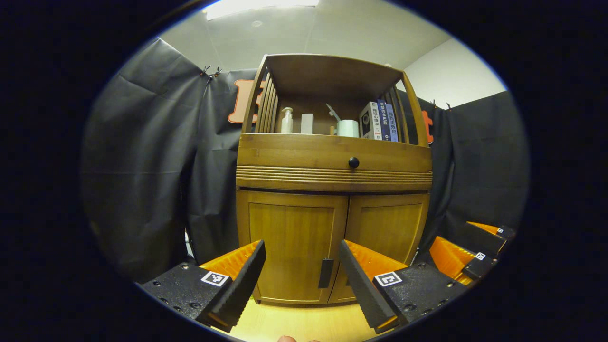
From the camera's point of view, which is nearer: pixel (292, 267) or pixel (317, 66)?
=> pixel (292, 267)
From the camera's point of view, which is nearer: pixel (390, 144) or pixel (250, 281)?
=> pixel (250, 281)
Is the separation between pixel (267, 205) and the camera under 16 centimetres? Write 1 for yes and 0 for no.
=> 0
